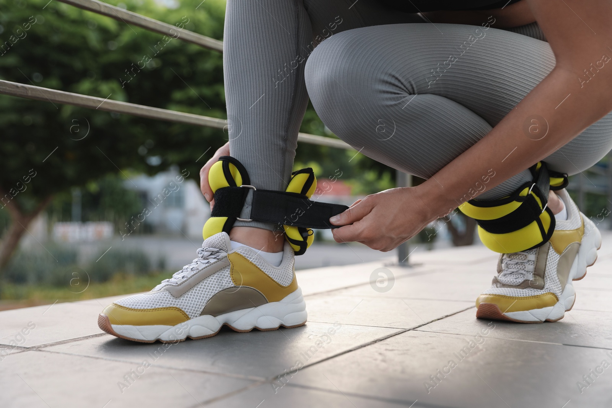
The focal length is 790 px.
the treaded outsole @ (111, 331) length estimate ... 25.3 centimeters
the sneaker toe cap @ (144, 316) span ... 10.8 centimeters
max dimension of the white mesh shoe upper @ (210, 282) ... 24.4 centimeters
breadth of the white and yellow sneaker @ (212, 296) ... 11.8 centimeters
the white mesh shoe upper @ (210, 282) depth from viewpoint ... 103.2 centimeters
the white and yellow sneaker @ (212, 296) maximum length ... 26.5 centimeters
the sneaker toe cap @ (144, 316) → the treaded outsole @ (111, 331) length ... 4.5 centimeters
